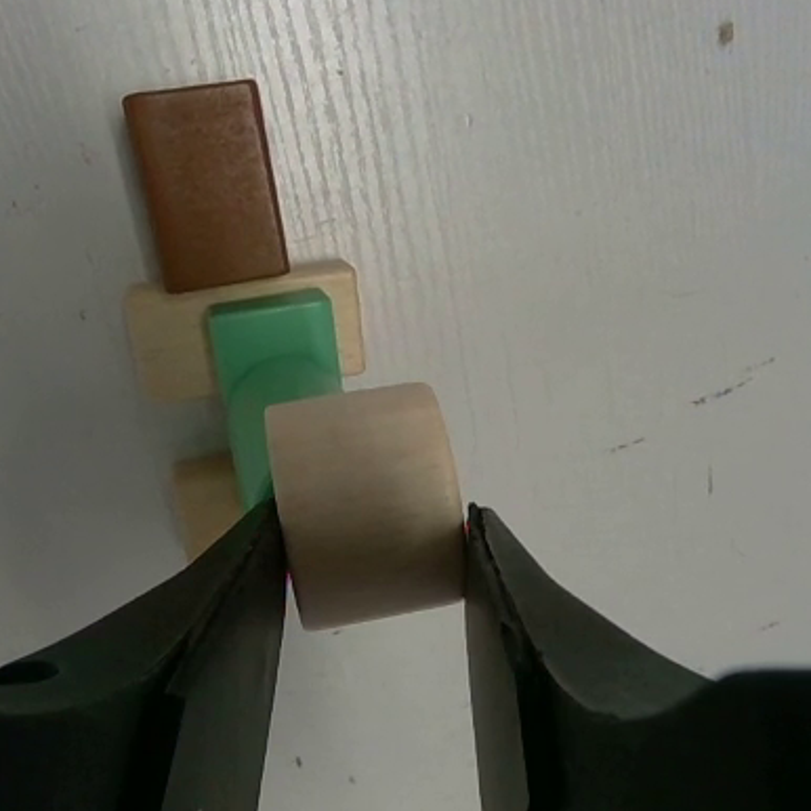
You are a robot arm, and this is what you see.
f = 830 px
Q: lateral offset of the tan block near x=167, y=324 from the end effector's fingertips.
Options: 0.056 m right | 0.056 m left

0.056 m left

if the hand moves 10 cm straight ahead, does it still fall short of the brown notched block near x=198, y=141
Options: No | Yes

No

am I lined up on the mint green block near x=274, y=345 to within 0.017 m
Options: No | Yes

No

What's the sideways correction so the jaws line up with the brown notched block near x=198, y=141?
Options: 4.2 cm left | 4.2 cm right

4.2 cm left

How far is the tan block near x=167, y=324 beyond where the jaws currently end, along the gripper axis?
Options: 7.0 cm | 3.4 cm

7.0 cm

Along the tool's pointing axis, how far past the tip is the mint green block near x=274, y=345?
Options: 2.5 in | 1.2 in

2.5 in

